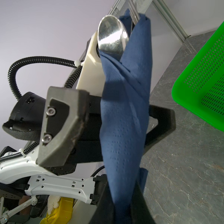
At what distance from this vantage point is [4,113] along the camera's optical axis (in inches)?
23.10

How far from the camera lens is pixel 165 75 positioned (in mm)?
650

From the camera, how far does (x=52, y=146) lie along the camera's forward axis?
0.094 m

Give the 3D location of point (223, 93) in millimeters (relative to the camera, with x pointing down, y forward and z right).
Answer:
(-54, 352, 338)

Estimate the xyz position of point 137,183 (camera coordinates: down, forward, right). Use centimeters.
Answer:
(4.2, 8.0, 1.6)

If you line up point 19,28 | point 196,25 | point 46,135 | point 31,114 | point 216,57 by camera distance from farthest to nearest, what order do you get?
point 196,25 > point 19,28 > point 216,57 > point 31,114 > point 46,135

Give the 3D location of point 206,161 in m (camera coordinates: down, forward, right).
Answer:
(0.121, 0.317, 0.251)

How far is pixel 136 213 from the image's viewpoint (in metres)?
0.062

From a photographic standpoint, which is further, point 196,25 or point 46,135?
point 196,25

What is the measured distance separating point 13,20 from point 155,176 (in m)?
0.771

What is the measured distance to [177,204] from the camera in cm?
33.1

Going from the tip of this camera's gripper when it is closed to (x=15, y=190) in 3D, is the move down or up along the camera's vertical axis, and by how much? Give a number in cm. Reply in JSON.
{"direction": "down", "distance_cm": 13.2}

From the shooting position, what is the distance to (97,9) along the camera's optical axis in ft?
1.851

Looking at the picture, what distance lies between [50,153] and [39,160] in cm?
1.6

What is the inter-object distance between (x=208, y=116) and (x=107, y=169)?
0.986 ft

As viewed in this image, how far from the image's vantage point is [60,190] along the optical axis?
378 millimetres

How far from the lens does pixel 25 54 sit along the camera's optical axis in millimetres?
551

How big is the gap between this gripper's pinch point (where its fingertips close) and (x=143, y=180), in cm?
2.0

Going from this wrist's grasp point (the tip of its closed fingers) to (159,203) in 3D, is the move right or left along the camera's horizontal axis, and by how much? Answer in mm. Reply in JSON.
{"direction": "right", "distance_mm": 136}

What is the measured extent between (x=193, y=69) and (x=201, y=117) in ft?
0.607

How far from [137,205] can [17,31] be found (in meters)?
0.700

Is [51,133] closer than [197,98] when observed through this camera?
Yes

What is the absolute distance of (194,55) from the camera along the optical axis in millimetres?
540

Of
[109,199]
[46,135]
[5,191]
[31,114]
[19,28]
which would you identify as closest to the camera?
[109,199]

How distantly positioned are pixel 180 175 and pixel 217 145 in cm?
12.8

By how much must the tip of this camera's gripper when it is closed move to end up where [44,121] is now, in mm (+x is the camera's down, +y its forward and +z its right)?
(-40, 11, -61)

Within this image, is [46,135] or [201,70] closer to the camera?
[46,135]
